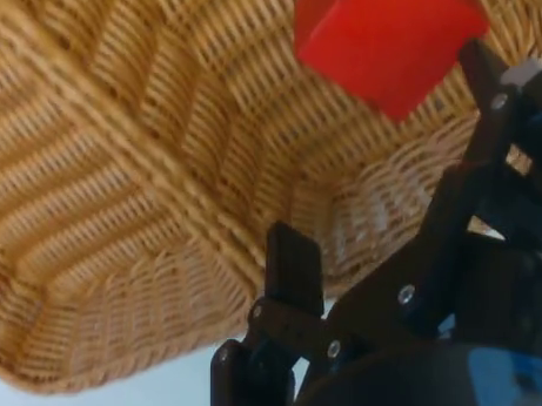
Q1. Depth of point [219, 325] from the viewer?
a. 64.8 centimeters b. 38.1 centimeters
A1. b. 38.1 centimeters

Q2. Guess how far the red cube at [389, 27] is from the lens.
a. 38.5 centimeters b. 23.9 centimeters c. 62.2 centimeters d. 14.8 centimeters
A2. b. 23.9 centimeters

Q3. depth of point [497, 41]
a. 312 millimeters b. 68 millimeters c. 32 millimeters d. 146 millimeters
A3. a. 312 millimeters

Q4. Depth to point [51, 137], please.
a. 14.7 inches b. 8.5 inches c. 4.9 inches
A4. a. 14.7 inches

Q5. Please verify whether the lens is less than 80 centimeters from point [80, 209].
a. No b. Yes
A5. b. Yes

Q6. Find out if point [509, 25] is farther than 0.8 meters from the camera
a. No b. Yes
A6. a. No

